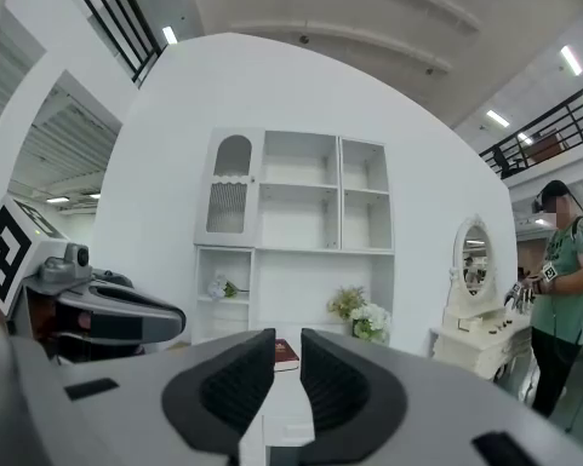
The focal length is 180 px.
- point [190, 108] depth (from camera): 1212 mm
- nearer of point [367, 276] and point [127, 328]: Point [127, 328]
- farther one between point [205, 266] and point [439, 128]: Point [439, 128]
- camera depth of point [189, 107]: 1215 mm
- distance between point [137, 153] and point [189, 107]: 563 mm
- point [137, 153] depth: 1145 mm
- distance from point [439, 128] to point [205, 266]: 2233 mm
